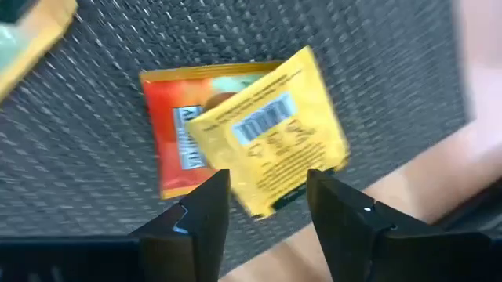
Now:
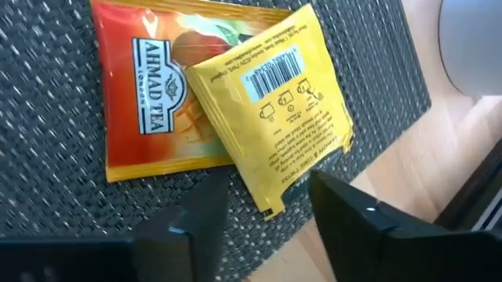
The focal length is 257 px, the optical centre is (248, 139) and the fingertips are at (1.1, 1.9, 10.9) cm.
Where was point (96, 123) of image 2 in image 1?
[155, 160]
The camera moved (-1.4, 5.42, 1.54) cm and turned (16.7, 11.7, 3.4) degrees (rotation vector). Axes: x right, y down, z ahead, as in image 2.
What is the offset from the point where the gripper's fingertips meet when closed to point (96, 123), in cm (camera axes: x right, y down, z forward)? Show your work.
In image 1: (155, 160)
Lens distortion: small
With the camera's turn undone = (155, 160) rotated by (-16.7, -11.7, -3.4) degrees = (83, 255)
Shift in y = 255 − 123 = 132 px
Pixels from centre = 255 − 139 = 116 px
Depth = (focal length × move down − pixels from centre × move ahead) / shift = (257 × 5.42 − 116 × 1.54) / 132 = (1392.94 − 178.64) / 132 = 1214.3 / 132 = 9.2 cm
Right of the camera = (x − centre x) × depth / focal length = (96 − 248) × 9.2 / 257 = -5.4 cm
Down from the camera = (y − centre y) × depth / focal length = (123 − 139) × 9.2 / 257 = -0.6 cm
From the fingertips = (right, down, depth) − fingertips = (-5.4, -0.6, 9.2) − (1.1, 1.9, 10.9) = (-6.5, -2.5, -1.7) cm
Would the fingertips close on that exact spot? no
